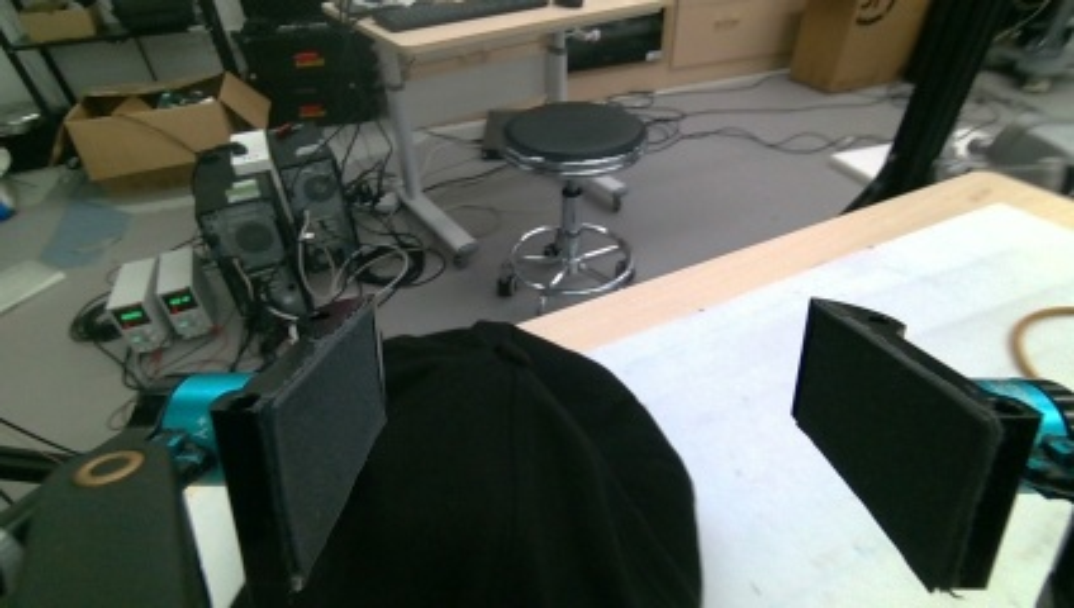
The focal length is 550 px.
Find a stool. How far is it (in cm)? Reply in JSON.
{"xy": [571, 140], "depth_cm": 111.9}
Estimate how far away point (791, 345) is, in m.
0.424
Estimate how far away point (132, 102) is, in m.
2.049
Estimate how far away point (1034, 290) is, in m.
0.468
